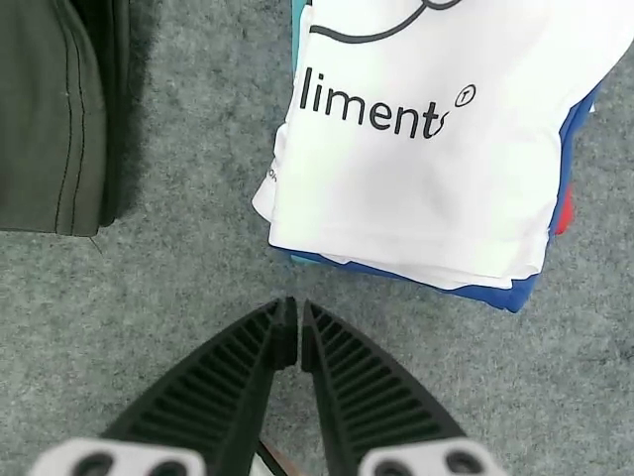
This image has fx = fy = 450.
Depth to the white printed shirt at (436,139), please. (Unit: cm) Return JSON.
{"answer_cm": 20.9}
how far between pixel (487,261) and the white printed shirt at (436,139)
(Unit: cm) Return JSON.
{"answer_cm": 6.1}
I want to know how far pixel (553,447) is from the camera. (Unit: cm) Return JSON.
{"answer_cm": 28.9}
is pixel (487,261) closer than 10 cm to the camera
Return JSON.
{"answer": false}
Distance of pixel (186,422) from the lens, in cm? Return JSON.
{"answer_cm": 8.4}
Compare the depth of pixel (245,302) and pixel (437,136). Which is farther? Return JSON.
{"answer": "pixel (245,302)"}
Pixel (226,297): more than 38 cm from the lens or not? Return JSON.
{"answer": false}
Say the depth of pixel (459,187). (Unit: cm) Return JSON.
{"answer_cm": 20.5}
